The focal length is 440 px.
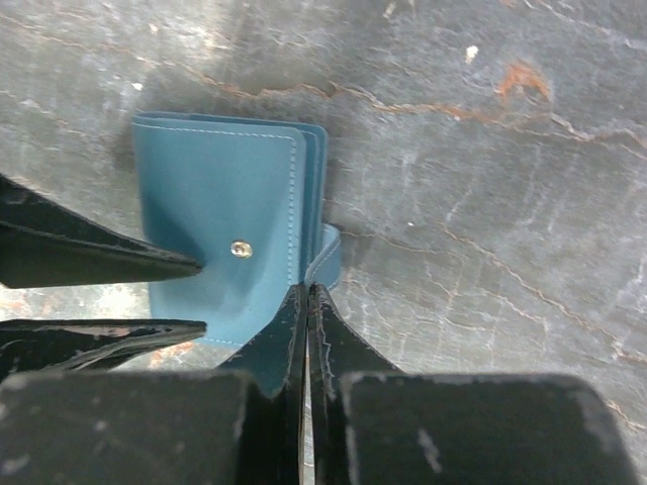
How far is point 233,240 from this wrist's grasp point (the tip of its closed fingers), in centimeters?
5.0

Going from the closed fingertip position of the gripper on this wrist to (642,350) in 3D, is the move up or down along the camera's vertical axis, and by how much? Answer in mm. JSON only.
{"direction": "down", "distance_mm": 29}

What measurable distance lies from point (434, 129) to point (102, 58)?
0.458 feet

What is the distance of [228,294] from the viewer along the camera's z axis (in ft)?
0.64

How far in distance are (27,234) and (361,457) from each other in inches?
5.33

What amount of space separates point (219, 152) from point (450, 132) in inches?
3.53

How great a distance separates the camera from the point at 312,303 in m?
0.12

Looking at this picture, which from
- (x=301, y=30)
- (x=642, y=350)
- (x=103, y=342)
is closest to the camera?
(x=103, y=342)

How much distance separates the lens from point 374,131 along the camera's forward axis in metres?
0.17

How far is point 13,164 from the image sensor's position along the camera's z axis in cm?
20.5

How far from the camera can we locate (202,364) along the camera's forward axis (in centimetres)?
23.2

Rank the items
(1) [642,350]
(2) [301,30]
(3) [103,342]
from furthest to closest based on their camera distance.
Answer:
(1) [642,350], (2) [301,30], (3) [103,342]

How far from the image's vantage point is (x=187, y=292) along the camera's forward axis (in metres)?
0.20

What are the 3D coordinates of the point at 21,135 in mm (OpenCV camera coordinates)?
(-141, -50, 199)

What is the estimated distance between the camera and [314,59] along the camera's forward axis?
6.59 inches

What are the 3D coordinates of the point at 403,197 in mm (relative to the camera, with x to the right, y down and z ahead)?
(33, -19, 182)

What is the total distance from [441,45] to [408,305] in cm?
10.8

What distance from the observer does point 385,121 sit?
172 mm

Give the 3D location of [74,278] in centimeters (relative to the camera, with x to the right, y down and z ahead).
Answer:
(-9.7, 1.4, 16.7)

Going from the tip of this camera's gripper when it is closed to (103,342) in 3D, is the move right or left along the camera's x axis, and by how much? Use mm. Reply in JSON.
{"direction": "left", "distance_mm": 66}

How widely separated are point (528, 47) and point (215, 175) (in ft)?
0.41

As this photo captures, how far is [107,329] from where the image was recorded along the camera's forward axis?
14.1 centimetres

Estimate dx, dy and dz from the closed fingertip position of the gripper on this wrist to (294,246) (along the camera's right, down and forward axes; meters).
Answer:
(-0.007, -0.016, 0.029)

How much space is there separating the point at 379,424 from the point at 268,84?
0.16 meters

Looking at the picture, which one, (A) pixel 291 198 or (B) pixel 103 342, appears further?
(A) pixel 291 198

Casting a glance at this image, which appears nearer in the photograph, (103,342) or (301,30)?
(103,342)
